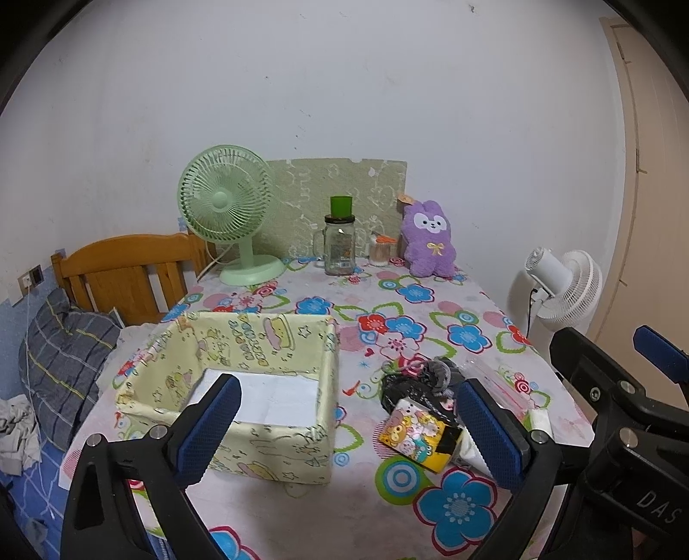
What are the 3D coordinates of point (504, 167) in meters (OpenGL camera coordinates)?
(0.493, 0.419, -0.646)

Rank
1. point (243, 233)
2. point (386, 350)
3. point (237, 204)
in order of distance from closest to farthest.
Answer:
point (386, 350)
point (237, 204)
point (243, 233)

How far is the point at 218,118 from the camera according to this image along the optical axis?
1.812ft

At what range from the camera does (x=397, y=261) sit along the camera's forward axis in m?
0.741

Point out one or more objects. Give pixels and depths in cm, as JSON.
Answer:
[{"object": "yellow fabric box", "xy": [259, 388], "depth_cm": 30.7}, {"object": "cartoon-printed tissue pack", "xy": [420, 433], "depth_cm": 22.8}, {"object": "purple plush rabbit", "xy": [429, 237], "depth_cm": 63.0}, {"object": "wooden bed headboard", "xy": [129, 272], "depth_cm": 70.9}, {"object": "green desk fan", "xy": [228, 216], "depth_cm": 48.1}]

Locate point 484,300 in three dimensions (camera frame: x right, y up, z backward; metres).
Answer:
(0.308, 0.002, -0.539)

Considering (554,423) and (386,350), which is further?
(386,350)

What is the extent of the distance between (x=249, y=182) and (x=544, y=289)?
0.871 meters

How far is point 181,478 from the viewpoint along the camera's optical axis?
2.11 inches

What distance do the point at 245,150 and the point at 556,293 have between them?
36.54 inches

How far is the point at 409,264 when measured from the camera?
703 millimetres

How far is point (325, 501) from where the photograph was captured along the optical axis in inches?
7.58

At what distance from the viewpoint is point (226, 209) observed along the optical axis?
470mm

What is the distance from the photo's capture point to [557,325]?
63.0cm

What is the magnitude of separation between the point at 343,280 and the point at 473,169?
20.36 inches

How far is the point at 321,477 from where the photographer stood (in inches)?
7.65

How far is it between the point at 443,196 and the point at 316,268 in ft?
1.387

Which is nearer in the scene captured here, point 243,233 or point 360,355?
point 360,355
